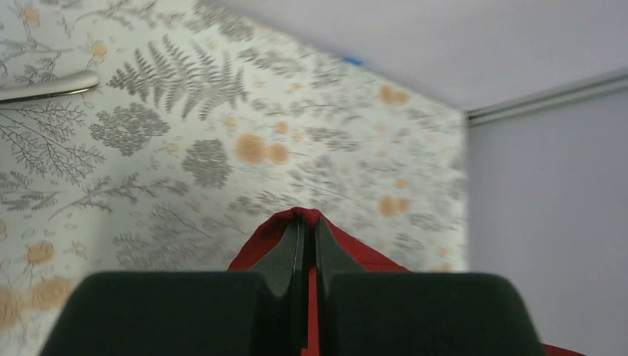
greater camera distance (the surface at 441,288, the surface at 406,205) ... the surface at 406,205
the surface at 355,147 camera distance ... 52.6 centimeters
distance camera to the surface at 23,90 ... 29.3 centimeters
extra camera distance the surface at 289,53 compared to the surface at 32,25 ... 16.6 centimeters
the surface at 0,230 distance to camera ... 27.7 centimeters
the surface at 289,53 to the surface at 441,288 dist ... 48.3 centimeters
